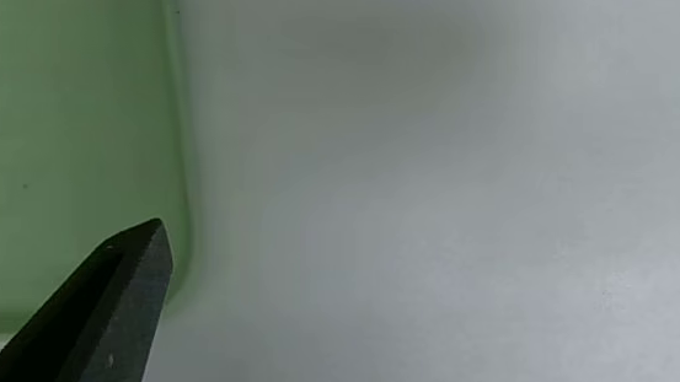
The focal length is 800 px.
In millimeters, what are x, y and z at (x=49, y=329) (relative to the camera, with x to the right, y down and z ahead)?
(-35, 17, 100)

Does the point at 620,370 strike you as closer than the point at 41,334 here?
No

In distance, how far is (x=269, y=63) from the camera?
26.2 centimetres

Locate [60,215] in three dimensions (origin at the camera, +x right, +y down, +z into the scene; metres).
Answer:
(-0.092, 0.009, 0.273)

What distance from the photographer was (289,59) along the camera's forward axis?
261 millimetres

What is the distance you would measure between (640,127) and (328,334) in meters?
0.121

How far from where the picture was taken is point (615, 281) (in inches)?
10.06

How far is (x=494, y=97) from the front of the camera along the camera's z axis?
25.5 centimetres

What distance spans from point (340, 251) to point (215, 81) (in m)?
0.067

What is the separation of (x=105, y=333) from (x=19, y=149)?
0.623ft

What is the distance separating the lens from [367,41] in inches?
10.17

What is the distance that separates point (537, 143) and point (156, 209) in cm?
12.6

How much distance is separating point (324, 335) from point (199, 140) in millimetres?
76

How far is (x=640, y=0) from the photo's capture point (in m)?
0.248

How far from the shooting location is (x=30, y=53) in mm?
268

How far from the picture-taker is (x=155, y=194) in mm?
269

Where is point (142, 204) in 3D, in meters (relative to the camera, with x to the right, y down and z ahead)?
(-0.064, 0.005, 0.270)

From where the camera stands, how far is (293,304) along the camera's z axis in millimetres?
268

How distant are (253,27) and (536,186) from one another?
0.102 metres
